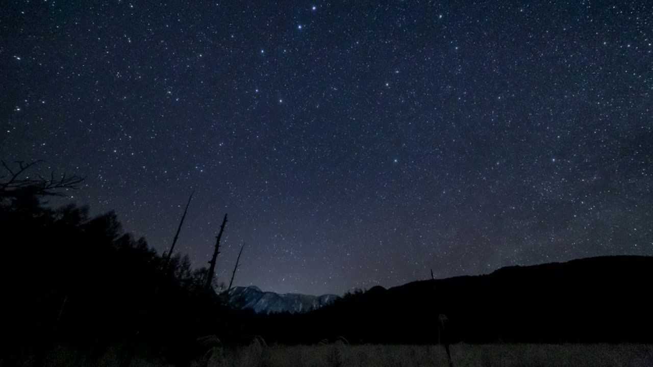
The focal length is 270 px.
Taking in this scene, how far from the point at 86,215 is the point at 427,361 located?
25.1 metres

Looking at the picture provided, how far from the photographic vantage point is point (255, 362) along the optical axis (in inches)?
333

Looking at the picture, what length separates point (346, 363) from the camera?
26.5 ft

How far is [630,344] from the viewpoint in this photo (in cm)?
1373

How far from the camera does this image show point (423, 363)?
8172 millimetres

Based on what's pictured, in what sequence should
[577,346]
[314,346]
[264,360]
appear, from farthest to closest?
[314,346] → [577,346] → [264,360]

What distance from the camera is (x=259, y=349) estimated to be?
26.4ft

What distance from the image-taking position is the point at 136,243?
24.6 metres

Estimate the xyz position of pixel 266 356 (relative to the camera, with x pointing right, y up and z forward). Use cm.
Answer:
(-229, -662, 1027)

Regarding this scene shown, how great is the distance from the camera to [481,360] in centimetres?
787

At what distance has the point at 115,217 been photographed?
22922 mm

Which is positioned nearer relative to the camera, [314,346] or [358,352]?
[358,352]

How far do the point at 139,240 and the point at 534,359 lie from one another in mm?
29379

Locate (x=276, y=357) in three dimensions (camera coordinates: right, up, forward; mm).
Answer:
(-1927, -6680, 10305)

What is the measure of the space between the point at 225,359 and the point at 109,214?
23.8 metres

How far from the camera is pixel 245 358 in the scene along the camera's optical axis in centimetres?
725

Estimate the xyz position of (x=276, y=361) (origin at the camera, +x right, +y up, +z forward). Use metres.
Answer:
(-1.75, -6.19, 9.34)

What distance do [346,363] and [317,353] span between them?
3.02 meters

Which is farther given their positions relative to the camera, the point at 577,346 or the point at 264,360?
the point at 577,346

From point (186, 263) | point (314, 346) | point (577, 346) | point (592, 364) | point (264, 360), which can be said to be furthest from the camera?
point (186, 263)

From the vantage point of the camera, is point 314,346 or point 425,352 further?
point 314,346

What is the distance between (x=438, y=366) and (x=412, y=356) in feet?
9.78

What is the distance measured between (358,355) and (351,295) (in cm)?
2660
